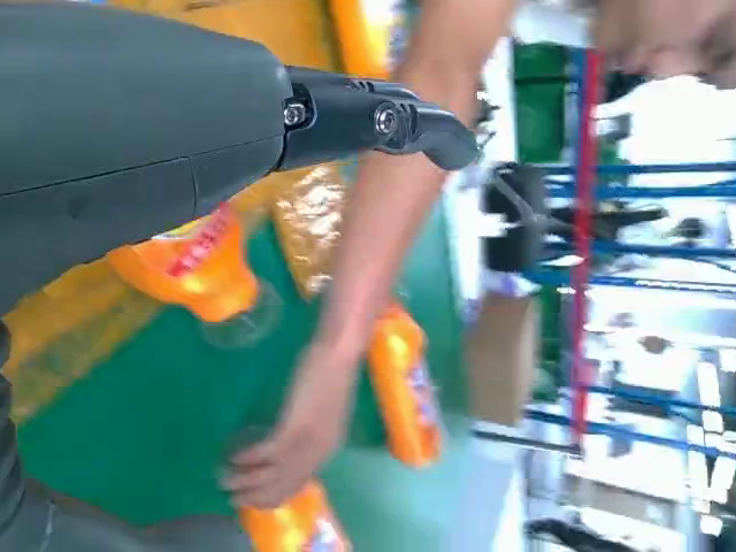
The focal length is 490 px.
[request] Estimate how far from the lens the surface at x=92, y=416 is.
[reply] 29.9cm
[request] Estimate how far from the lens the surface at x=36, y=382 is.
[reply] 26.7cm
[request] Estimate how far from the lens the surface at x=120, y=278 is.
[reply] 30.9cm
